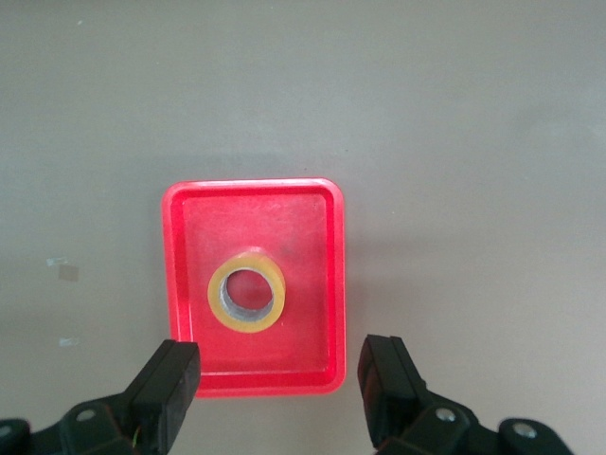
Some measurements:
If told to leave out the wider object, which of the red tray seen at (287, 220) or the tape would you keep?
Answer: the tape
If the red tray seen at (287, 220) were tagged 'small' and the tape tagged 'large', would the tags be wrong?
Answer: yes
